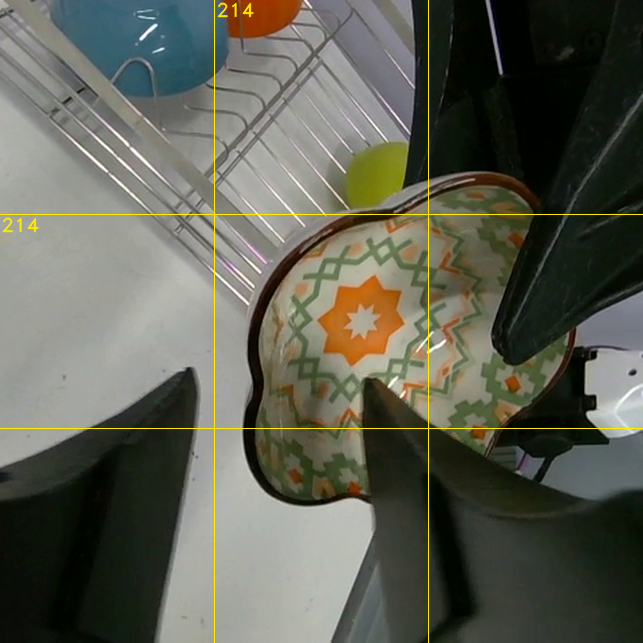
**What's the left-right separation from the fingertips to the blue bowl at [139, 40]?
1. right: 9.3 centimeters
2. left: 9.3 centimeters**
2.

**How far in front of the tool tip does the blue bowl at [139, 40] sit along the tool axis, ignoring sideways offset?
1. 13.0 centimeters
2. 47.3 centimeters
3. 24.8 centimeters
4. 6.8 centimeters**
3.

